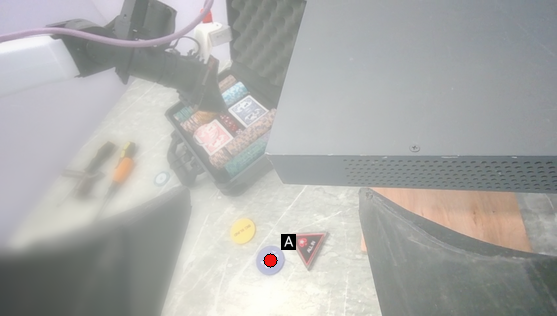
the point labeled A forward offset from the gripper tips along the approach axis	3.7 inches.
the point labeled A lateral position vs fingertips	Left: 0.7 inches.
